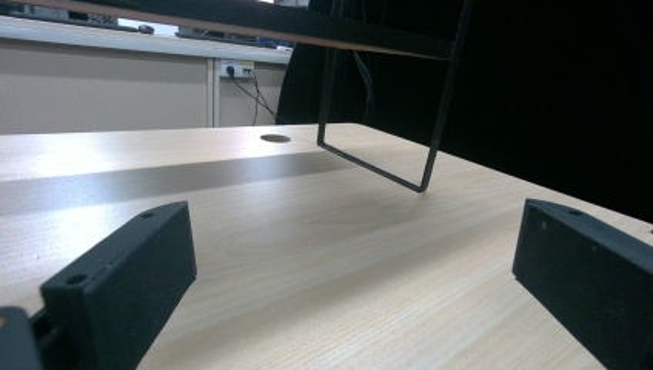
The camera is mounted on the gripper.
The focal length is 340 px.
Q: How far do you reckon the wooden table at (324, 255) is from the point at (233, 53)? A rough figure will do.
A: roughly 1639 millimetres
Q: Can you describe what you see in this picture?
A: A light wood-grain tabletop with a black-framed stand on it lies beyond two dark gripper fingers, with a pale panel, a power outlet and cables in the background.
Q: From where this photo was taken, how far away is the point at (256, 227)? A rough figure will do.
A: roughly 309 millimetres
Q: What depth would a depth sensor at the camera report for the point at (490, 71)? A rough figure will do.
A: roughly 1115 millimetres
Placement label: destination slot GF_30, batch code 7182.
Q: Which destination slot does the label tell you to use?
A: The label gives the destination slot as GF_30.
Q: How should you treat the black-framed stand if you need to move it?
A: I should grip its frame firmly and move it slowly, keeping it level so that nothing on it slides off.
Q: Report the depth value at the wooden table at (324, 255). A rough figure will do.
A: roughly 277 millimetres
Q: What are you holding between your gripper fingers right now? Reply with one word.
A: Nothing
